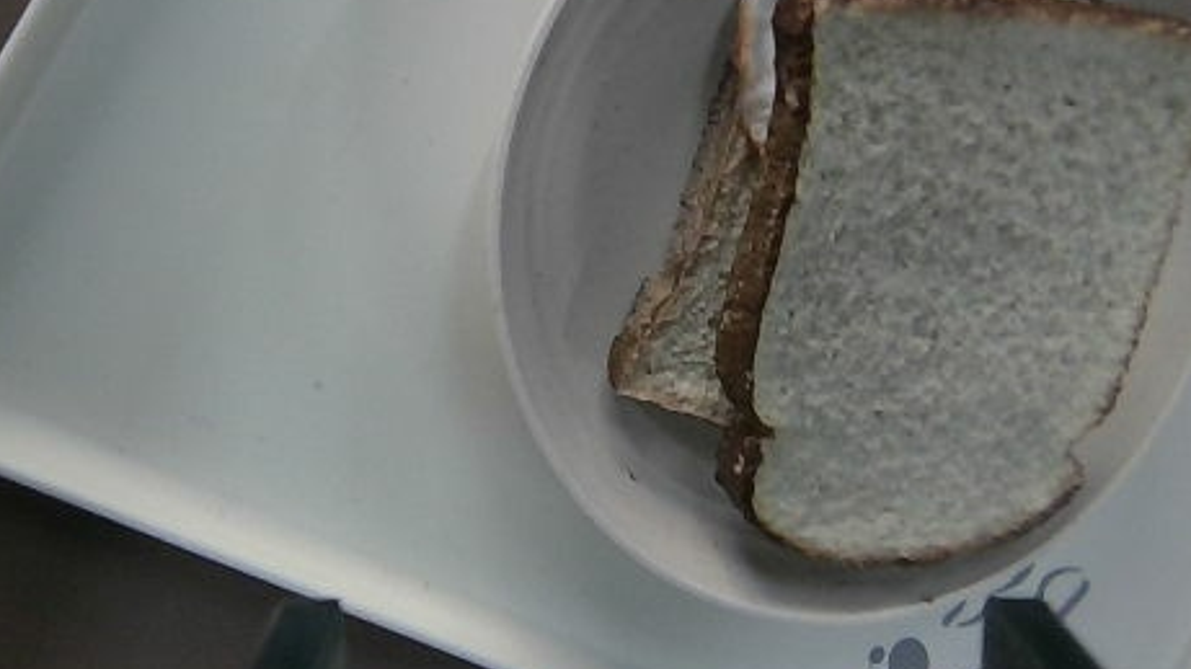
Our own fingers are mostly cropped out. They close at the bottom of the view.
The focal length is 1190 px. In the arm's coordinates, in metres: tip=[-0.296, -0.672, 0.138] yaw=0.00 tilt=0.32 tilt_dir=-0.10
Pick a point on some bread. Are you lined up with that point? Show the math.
Bread: pixel (962, 207)
Where the gripper would land: (440, 384)
Offset right in the picture ≈ 0.101 m
Offset up in the picture ≈ 0.046 m
Picture right, in the arm's axes = (cos(yaw), sin(yaw)) = (cos(0.00), sin(0.00)) = (1.000, 0.000)
Picture up, in the arm's axes = (-sin(yaw), cos(yaw)) = (0.000, 1.000)
Move = offset right × picture right + offset up × picture up = 0.101 × (1.000, 0.000) + 0.046 × (0.000, 1.000) = (0.101, 0.046) m
New position = tip + move = (-0.296, -0.672) + (0.101, 0.046) = (-0.195, -0.626) m
Distance to move = √(0.101² + 0.046²) = 0.111 m
Lined up (within 0.02 m)? 0.111 ≥ 0.02, so no
